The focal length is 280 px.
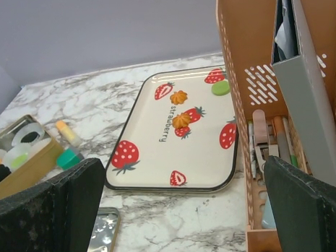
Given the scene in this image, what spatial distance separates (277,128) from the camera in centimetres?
49.9

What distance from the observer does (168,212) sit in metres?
0.488

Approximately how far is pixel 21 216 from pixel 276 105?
48.7cm

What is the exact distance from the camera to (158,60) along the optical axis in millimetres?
854

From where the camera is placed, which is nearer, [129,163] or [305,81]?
[305,81]

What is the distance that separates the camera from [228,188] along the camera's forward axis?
1.569 ft

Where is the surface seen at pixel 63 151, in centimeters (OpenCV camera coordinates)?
(-24.0, 6.0, 67.5)

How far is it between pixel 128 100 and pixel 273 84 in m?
0.402

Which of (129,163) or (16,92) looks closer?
(129,163)

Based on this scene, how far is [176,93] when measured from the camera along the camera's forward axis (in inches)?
27.46

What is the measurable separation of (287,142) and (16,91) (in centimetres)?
96.9

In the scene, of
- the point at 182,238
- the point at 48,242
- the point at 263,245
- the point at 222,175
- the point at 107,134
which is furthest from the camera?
the point at 107,134

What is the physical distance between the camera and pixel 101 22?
0.807m

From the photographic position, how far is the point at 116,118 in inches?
28.48

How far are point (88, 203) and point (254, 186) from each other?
36.8 centimetres

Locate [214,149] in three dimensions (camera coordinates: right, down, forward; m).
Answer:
(0.090, 0.046, 0.543)

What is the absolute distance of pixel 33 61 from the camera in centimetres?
97.5

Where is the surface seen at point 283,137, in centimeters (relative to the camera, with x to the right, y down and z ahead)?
(20.2, 2.0, 47.9)

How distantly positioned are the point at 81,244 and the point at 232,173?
1.253 ft

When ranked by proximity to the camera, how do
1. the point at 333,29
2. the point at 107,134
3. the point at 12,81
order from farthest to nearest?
the point at 12,81, the point at 107,134, the point at 333,29

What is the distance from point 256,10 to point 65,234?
0.383 meters

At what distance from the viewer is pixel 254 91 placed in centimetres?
49.2

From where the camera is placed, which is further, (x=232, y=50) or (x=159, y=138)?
(x=159, y=138)
